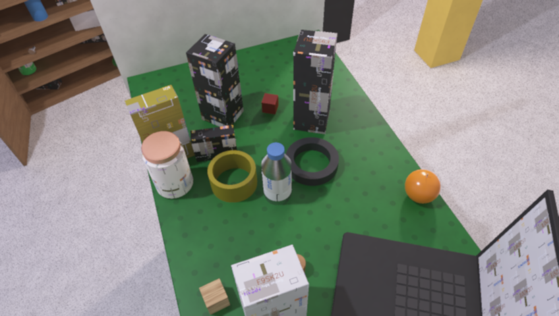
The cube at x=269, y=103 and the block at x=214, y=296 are 17.8 in apart.
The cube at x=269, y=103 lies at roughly 37.8 in from the camera.
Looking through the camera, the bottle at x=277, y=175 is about 29.6 in away.
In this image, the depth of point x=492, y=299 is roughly 25.6 in.
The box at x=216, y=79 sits 33.2 in from the camera.
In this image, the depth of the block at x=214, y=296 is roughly 26.9 in.
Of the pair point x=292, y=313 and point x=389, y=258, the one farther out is point x=389, y=258.
